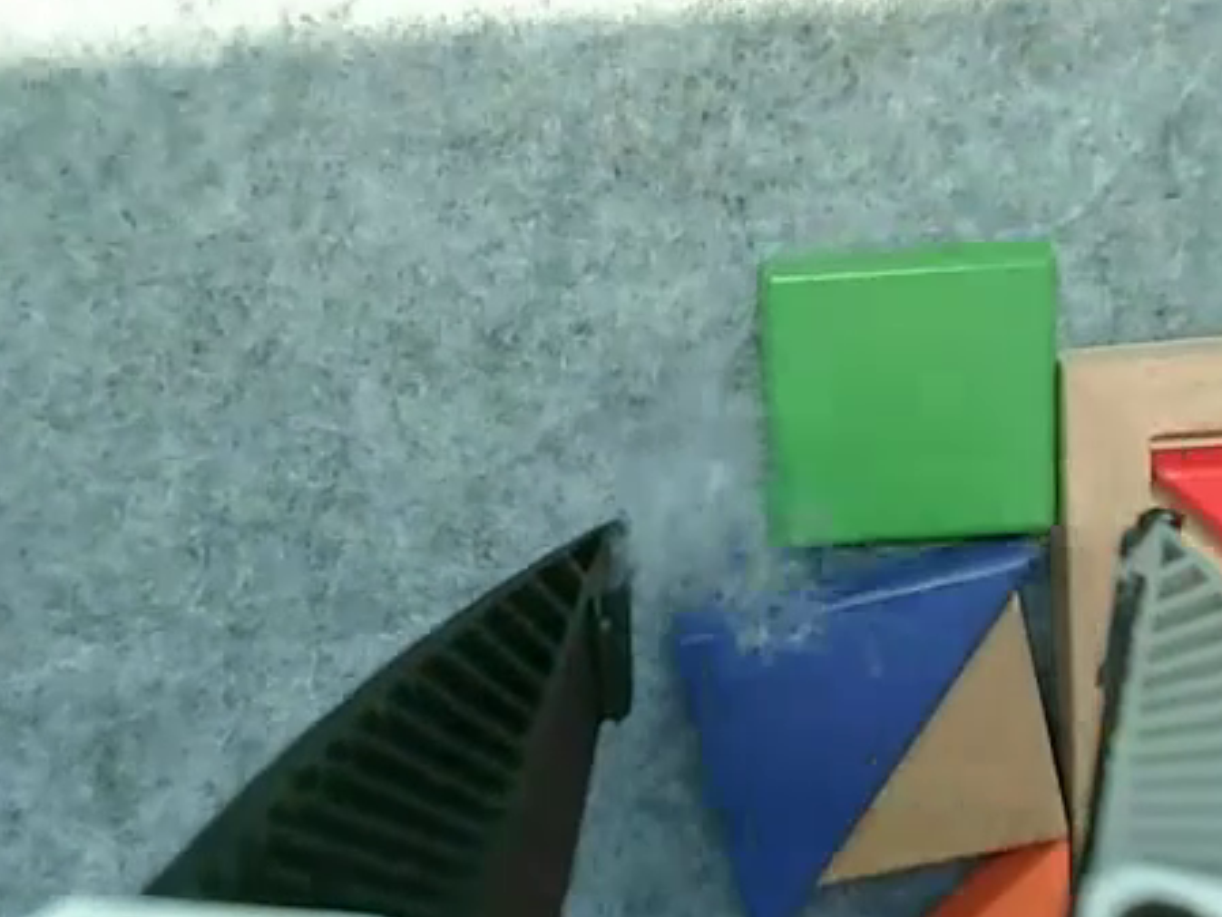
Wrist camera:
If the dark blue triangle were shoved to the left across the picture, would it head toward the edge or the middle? The middle.
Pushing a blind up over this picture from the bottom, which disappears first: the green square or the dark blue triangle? The dark blue triangle.
